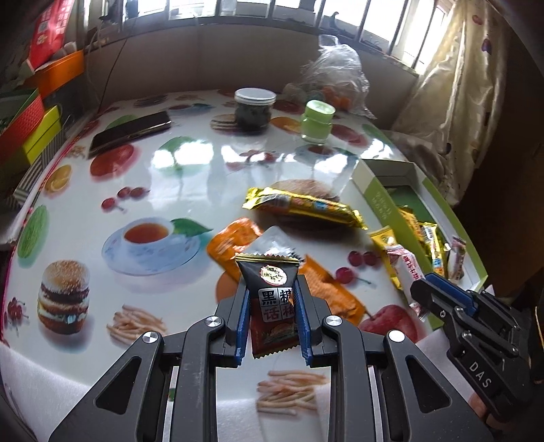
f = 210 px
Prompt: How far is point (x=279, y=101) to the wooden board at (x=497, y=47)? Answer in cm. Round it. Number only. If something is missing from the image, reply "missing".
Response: missing

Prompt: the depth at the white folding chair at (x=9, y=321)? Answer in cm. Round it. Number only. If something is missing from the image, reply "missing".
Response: missing

